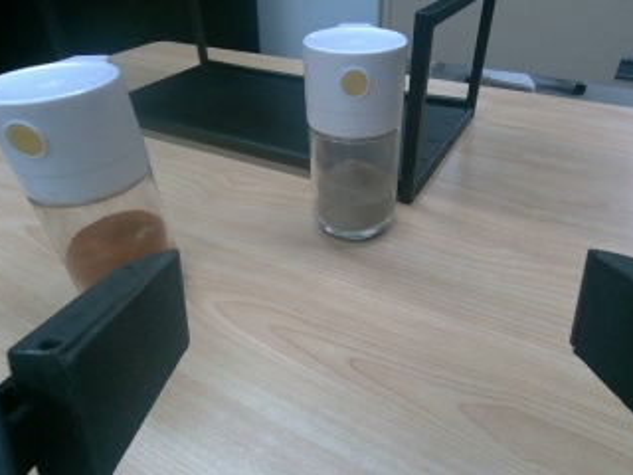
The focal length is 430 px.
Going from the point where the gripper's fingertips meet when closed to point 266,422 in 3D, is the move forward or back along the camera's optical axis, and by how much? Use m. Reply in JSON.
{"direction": "forward", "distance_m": 0.096}

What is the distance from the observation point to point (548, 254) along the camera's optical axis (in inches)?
11.55

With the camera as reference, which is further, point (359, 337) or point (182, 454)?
point (359, 337)

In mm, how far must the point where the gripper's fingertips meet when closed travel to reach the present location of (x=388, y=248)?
198

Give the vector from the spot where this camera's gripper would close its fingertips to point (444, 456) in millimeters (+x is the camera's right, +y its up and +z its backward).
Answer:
(42, -90, -77)

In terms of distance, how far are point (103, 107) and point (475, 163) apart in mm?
321

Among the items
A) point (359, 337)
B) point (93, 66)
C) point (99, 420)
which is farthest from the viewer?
point (359, 337)

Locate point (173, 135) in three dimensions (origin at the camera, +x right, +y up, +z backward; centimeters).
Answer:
(-15.1, 10.8, -46.5)

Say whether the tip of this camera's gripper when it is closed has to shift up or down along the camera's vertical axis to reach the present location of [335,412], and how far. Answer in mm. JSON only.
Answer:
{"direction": "down", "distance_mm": 77}

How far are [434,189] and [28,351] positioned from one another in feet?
1.126

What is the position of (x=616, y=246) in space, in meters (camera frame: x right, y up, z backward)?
(0.217, -0.006, -0.297)

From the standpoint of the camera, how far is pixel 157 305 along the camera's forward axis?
81 mm

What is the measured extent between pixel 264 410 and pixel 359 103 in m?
0.171

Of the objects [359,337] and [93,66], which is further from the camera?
[359,337]

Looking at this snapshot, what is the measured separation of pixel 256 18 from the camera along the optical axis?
1.762m

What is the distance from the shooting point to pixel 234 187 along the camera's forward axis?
0.381m

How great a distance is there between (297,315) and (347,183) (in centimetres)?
9.0

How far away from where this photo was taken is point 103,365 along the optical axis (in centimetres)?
6.5

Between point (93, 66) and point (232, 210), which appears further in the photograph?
point (232, 210)

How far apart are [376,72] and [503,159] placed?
0.227 meters

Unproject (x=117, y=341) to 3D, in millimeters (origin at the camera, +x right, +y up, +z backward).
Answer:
(-31, -16, -69)

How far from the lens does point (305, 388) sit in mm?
220

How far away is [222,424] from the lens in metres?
0.207

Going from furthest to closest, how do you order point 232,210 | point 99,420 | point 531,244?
point 232,210, point 531,244, point 99,420

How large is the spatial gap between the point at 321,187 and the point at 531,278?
152mm

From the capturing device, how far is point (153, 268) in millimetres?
82

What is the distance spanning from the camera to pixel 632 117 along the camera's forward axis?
1.549 ft
